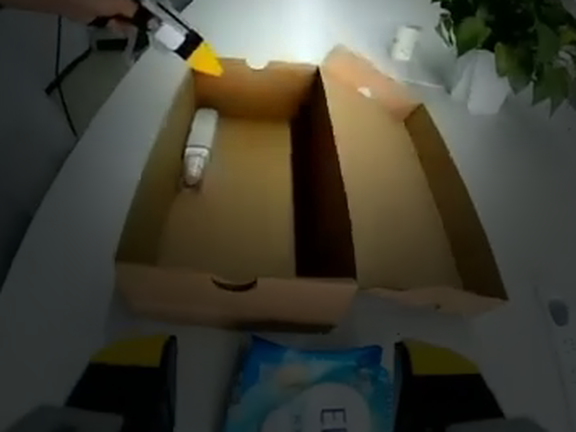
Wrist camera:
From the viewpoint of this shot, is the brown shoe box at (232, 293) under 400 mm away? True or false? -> True.
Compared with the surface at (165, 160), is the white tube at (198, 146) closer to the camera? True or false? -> False.
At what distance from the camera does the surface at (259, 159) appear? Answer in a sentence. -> The camera is separated from the surface at (259, 159) by 391 mm.
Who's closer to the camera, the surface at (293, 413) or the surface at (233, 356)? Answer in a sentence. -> Of the surface at (293, 413) and the surface at (233, 356), the one in front from the camera's view is the surface at (293, 413).
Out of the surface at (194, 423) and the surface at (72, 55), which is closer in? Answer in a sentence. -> Of the surface at (194, 423) and the surface at (72, 55), the lower depth value goes to the surface at (194, 423).
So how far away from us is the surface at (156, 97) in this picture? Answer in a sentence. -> Along the camera's viewing axis, the surface at (156, 97) is 455 mm out.
